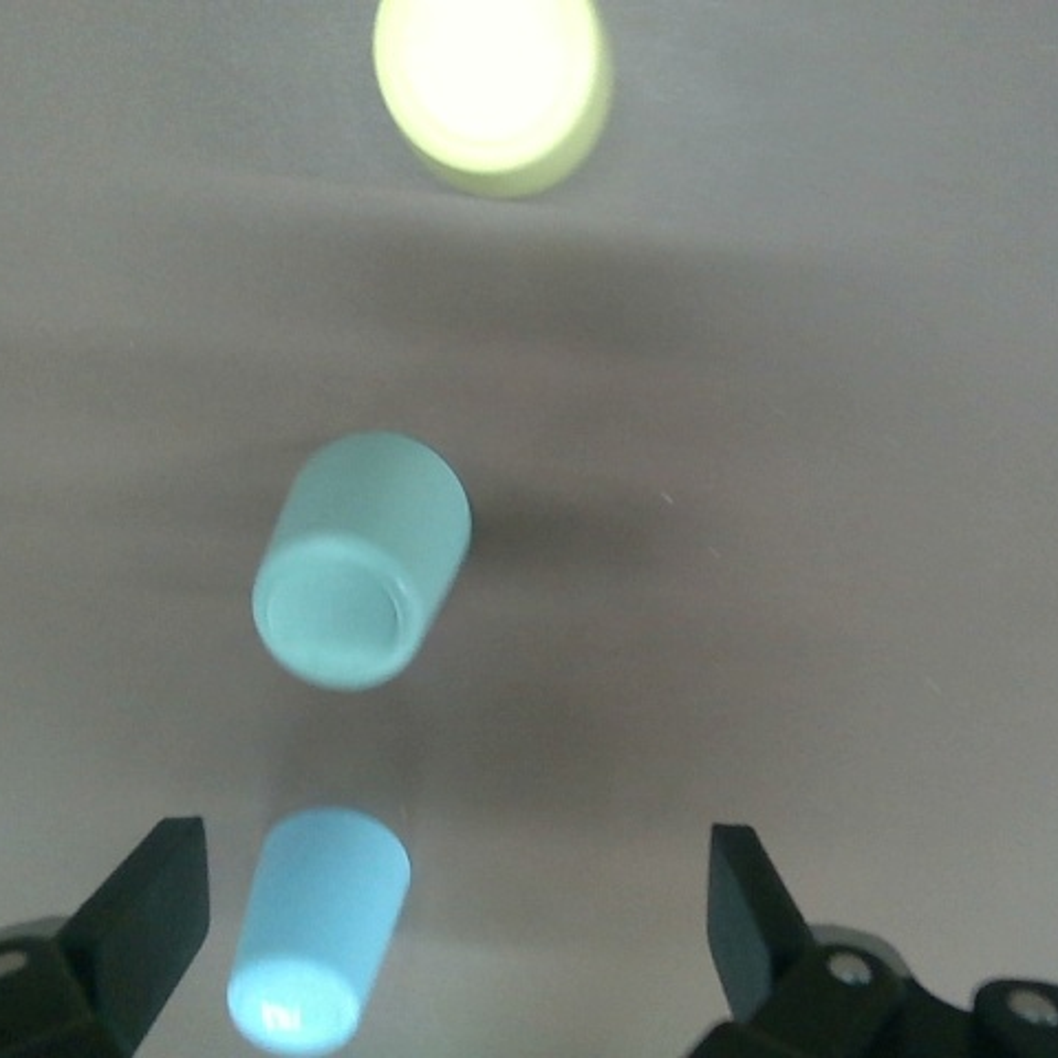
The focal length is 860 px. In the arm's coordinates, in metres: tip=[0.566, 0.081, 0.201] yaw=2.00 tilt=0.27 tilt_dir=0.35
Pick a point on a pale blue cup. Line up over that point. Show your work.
Pale blue cup: pixel (369, 545)
Where the gripper would land: (501, 497)
Error right in the image ≈ -0.038 m
Error up in the image ≈ 0.014 m (as if seen from straight overhead; perspective puts the point's pixel below the landing spot)
Image right, in the arm's axes = (cos(yaw), sin(yaw)) = (cos(2.00), sin(2.00)) = (-0.416, 0.909)
Image up, in the arm's axes = (-sin(yaw), cos(yaw)) = (-0.909, -0.416)
Move = error right × image right + error up × image up = -0.038 × (-0.416, 0.909) + 0.014 × (-0.909, -0.416) = (0.003, -0.040) m
Goal = tip + move = (0.566, 0.081) + (0.003, -0.040) = (0.569, 0.041) m
Distance to move = √(0.003² + (-0.040)²) = 0.040 m
Lined up to begin with (within 0.02 m)? 0.040 ≥ 0.02, so no
